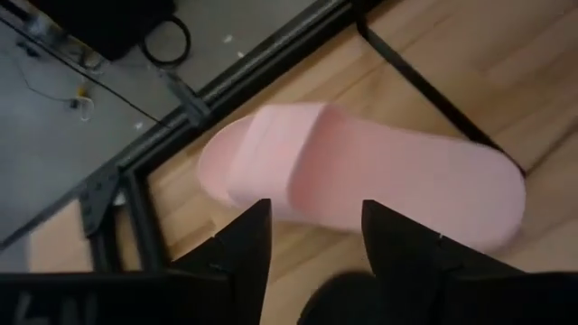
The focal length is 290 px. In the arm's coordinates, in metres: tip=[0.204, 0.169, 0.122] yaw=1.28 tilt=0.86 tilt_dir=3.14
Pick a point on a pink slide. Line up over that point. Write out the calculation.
Pink slide: at (313, 158)
Going straight down, the gripper lands at: (360, 263)
Error right in the image: about -0.024 m
Error up in the image: about 0.075 m
Image right, in the arm's axes = (cos(yaw), sin(yaw)) = (cos(1.28), sin(1.28)) = (0.287, 0.958)
Image up, in the arm's axes = (-sin(yaw), cos(yaw)) = (-0.958, 0.287)
Move = error right * image right + error up * image up = -0.024 * (0.287, 0.958) + 0.075 * (-0.958, 0.287) = (-0.079, -0.001) m
Target = tip + move = (0.204, 0.169) + (-0.079, -0.001) = (0.125, 0.168) m
Length of the move = sqrt((-0.079)^2 + (-0.001)^2) = 0.079 m
Lined up before moving (within 0.02 m)? 0.079 >= 0.02, so no
